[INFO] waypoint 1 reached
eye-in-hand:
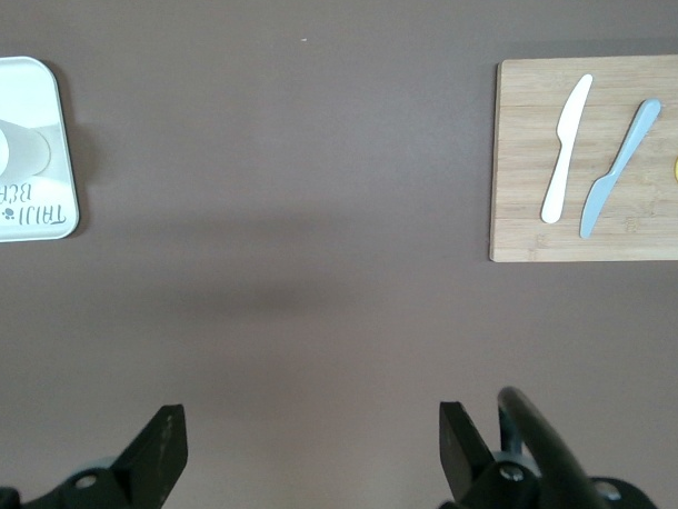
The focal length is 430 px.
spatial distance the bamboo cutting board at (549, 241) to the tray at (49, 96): 63.8 cm
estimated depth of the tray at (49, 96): 52.2 cm
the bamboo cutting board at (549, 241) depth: 52.5 cm
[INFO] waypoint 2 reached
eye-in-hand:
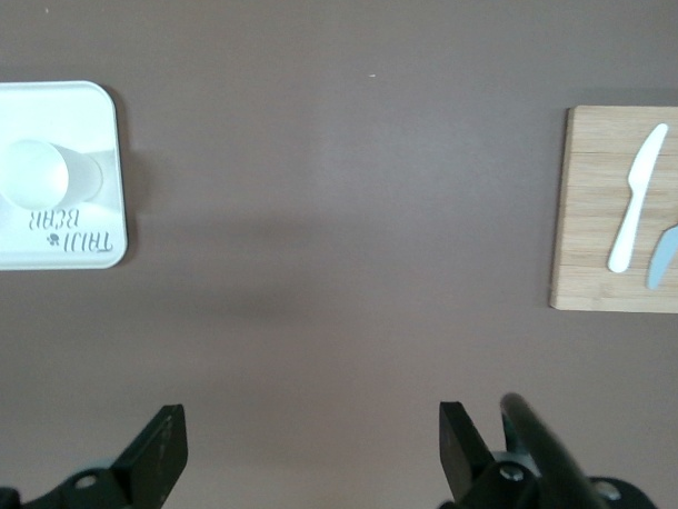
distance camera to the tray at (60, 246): 53.2 cm
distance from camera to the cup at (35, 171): 47.0 cm
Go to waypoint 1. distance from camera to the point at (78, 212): 54.8 cm
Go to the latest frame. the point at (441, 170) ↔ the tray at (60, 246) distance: 47.7 cm
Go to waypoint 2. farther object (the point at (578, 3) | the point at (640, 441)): The point at (640, 441)
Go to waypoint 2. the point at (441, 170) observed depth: 50.7 cm
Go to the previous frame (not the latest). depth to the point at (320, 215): 54.2 cm
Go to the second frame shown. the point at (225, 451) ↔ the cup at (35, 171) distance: 41.1 cm
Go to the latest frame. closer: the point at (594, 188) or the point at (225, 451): The point at (594, 188)
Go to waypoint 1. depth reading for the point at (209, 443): 60.8 cm
